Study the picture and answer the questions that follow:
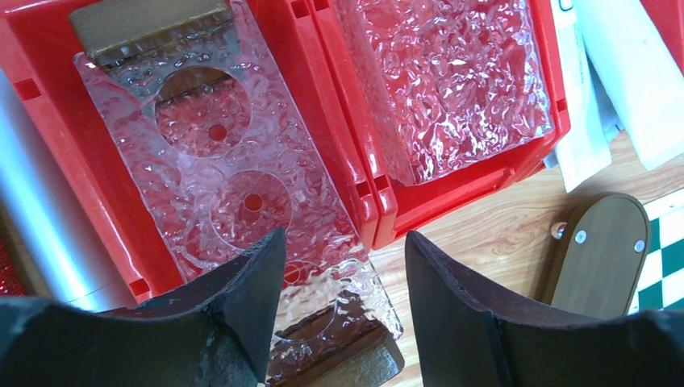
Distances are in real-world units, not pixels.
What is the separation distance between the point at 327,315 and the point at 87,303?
0.134 m

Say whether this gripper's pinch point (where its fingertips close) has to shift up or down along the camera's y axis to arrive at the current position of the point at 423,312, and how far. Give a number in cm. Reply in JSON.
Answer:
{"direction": "down", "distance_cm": 1.9}

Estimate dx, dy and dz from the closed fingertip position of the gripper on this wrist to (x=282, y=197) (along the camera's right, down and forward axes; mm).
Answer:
(-28, -17, 5)

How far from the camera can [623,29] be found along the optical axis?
20.0 centimetres

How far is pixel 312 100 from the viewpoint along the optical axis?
0.169 meters

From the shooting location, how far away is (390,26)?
0.151 m

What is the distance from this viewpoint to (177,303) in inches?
2.88

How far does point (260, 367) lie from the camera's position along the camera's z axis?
103 millimetres

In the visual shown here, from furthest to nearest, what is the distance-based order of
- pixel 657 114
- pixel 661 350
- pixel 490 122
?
pixel 657 114 → pixel 490 122 → pixel 661 350

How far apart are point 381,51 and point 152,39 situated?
93 mm

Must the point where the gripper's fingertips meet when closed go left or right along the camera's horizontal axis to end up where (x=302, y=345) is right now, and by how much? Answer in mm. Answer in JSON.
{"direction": "left", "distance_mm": 19}

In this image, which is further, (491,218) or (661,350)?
(491,218)

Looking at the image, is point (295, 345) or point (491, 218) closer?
point (295, 345)

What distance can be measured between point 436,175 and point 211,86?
11.1 cm

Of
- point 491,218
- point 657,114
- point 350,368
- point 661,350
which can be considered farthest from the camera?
point 491,218

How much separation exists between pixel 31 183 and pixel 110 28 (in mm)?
99

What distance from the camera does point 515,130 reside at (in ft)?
0.557

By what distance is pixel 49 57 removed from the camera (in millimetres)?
135

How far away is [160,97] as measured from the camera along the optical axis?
0.146 m

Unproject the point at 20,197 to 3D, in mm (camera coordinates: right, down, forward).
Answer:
(-165, 0, 174)

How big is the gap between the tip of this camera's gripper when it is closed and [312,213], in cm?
1.9

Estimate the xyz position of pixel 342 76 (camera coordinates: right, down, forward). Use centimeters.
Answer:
(-0.3, -5.6, 16.3)

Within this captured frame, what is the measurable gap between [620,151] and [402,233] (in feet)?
0.831

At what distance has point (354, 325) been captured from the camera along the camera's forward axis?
0.155 m

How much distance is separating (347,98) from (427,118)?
1.52 inches

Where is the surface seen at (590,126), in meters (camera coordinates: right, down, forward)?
(0.157, -0.046, 0.224)
